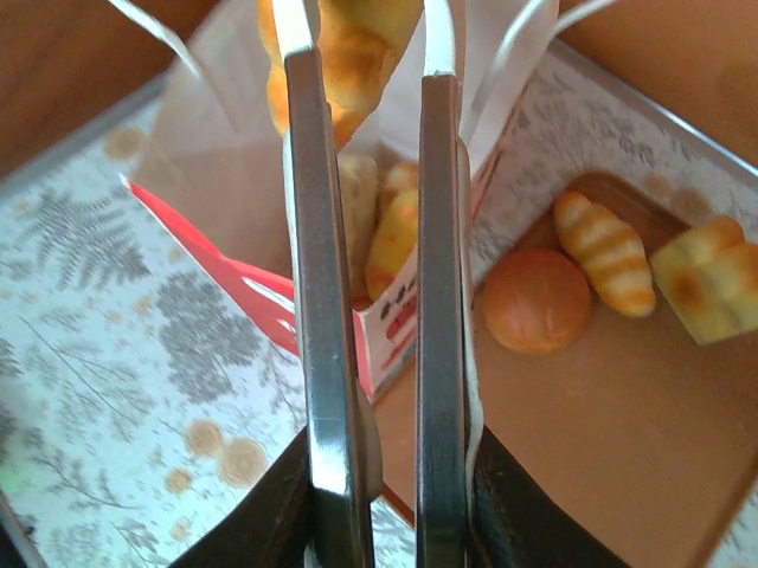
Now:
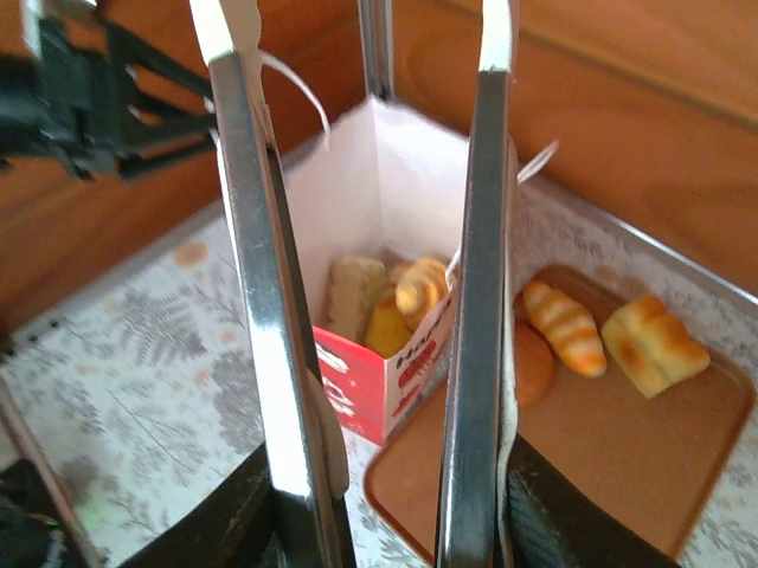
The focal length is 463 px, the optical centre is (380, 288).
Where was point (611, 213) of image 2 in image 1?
[666, 106]
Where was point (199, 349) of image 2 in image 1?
[140, 270]
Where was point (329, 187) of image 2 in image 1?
hidden
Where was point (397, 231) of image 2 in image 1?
[398, 117]
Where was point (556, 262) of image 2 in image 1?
[595, 167]
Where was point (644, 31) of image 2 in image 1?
out of view
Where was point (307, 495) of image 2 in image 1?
moved
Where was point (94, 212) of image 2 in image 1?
out of view
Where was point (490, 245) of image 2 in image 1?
moved
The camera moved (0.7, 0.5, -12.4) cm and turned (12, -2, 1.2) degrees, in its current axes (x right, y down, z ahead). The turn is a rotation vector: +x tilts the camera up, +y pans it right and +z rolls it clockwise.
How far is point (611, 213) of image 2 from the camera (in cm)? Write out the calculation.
Same point in image 1: (666, 106)
Lens distortion: small
Without the rotation = (666, 106) rotated by (-12, 2, -1.2) degrees = (668, 202)
Disparity in x = 668 - 611 = 57 px
Pixels from centre = 668 - 380 = 288 px
Depth = (focal length * move right - pixels from centre * move ahead) / disparity = (463 * 0.7 - 288 * (-12.4)) / 57 = (324.1 - (-3571.2)) / 57 = 3895.3 / 57 = 68.3 cm
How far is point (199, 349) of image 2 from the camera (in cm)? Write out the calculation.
Same point in image 1: (140, 270)
Lens distortion: small
Without the rotation = (140, 270) rotated by (-12, 2, -1.2) degrees = (157, 372)
Disparity in x = 157 - 199 = -42 px
Pixels from centre = 157 - 380 = -223 px
Depth = (focal length * move right - pixels from centre * move ahead) / disparity = (463 * 0.7 - (-223) * (-12.4)) / (-42) = (324.1 - 2765.2) / (-42) = -2441.1 / (-42) = 58.1 cm
